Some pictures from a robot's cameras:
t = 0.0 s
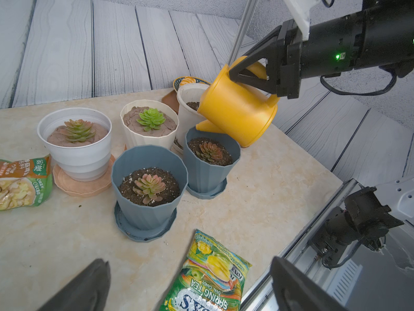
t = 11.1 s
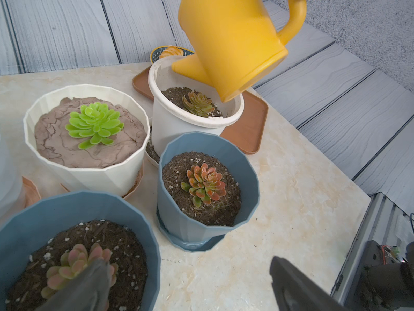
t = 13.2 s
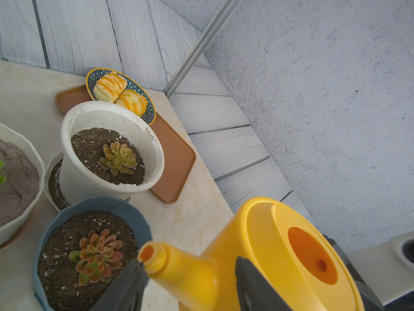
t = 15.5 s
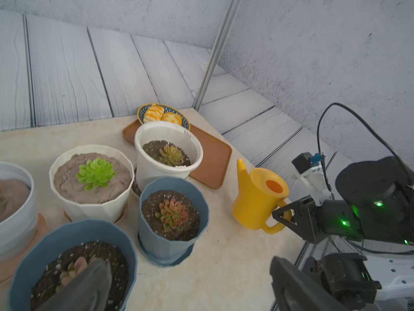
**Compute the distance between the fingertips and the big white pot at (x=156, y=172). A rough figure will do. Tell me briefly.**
12 inches.

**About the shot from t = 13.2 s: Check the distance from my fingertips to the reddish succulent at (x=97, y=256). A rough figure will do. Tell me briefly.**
7 inches.

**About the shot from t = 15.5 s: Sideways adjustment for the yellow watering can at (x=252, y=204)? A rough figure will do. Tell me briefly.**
Looks like 6 inches to the right.

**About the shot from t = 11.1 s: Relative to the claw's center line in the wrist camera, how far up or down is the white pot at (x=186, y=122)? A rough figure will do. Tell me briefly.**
1 inch up in the wrist view.

